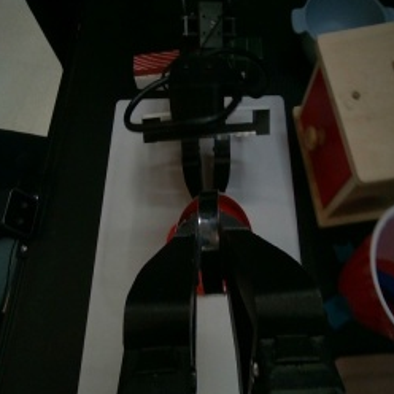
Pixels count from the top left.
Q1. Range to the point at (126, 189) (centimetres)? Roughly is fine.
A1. 36 centimetres

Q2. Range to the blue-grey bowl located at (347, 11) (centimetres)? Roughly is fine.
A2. 39 centimetres

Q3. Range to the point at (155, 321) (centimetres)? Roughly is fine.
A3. 7 centimetres

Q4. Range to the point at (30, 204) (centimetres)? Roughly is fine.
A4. 34 centimetres

